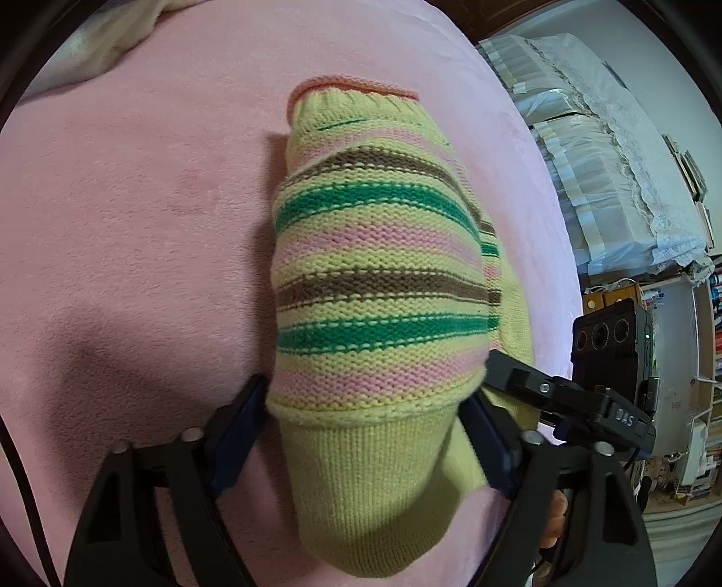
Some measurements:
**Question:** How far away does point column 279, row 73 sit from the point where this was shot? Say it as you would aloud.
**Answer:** Fourteen centimetres.

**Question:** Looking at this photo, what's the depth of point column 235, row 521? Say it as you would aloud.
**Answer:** Eight centimetres.

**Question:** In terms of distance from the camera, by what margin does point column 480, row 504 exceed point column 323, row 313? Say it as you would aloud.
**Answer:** Eleven centimetres.

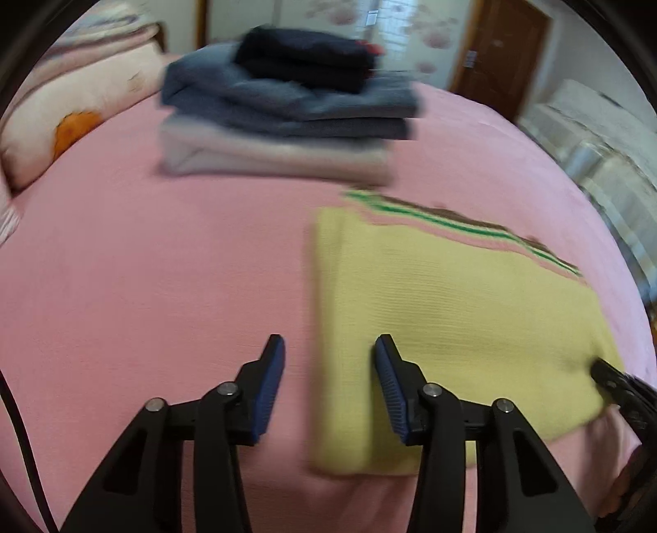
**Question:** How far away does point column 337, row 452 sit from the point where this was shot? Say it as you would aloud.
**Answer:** Nine centimetres.

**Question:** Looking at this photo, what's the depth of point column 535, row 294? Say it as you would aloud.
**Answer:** Fourteen centimetres.

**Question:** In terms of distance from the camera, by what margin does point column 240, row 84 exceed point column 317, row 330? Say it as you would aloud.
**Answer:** Three centimetres.

